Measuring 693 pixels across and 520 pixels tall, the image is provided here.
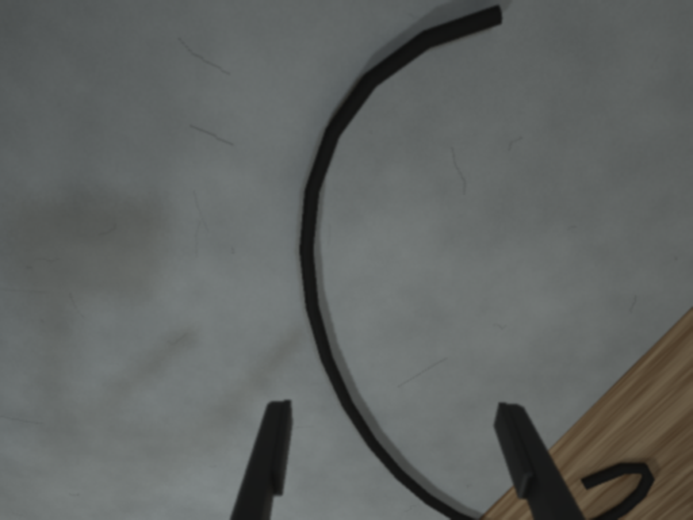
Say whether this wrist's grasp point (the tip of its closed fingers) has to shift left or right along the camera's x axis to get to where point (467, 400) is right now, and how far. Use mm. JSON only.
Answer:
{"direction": "right", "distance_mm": 56}

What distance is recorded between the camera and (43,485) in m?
0.28

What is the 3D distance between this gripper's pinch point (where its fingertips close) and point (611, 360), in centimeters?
18.8

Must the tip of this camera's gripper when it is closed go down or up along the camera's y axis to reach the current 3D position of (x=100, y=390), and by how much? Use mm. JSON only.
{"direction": "down", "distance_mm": 38}

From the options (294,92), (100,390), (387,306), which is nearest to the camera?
(294,92)

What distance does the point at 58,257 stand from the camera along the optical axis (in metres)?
0.21

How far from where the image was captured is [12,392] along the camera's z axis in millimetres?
248

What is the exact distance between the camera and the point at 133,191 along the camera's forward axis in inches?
7.64

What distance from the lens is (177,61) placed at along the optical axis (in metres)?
0.17

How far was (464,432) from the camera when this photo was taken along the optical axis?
263 mm

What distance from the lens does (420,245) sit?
20.6 cm

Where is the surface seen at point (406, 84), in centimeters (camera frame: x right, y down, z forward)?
(2.3, -6.6, 17.4)

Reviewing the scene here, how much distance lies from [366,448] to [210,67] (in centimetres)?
21.5

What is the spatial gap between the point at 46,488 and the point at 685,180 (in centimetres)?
38.1

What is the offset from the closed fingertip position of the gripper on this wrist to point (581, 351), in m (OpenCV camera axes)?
(0.109, 0.014, 0.136)

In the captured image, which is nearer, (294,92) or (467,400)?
(294,92)

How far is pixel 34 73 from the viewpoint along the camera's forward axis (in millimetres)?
172

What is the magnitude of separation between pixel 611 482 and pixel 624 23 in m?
0.26

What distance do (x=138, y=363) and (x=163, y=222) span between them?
0.275 ft

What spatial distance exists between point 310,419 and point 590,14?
22.5 cm

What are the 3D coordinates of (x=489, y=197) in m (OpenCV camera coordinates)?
(0.060, -0.026, 0.195)

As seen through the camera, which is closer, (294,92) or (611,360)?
(294,92)

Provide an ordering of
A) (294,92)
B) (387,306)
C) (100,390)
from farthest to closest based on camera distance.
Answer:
1. (100,390)
2. (387,306)
3. (294,92)

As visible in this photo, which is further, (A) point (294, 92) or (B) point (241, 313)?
(B) point (241, 313)

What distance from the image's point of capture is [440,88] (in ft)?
0.57

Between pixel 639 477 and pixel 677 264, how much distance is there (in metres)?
0.15

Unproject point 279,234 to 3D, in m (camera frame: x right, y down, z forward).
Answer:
(-0.029, -0.011, 0.204)
